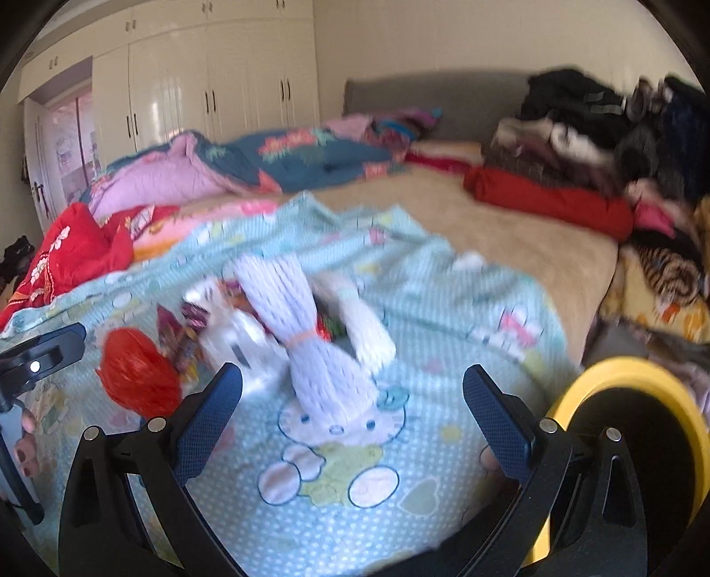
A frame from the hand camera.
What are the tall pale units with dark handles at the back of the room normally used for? Storing clothes and household items
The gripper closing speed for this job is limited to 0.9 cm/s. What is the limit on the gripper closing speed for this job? The gripper closing speed is limited to 0.9 cm/s.
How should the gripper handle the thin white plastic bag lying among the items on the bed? It should grip the bag gently and lift it slowly so that the thin plastic does not tear.
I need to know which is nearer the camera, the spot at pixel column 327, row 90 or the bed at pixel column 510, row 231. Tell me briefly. It's the bed at pixel column 510, row 231.
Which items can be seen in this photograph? Blankets, plastic bags, knitted bundle, clothes, cupboards, yellow-rimmed container
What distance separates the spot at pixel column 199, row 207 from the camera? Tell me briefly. It's roughly 85.4 centimeters from the lens.
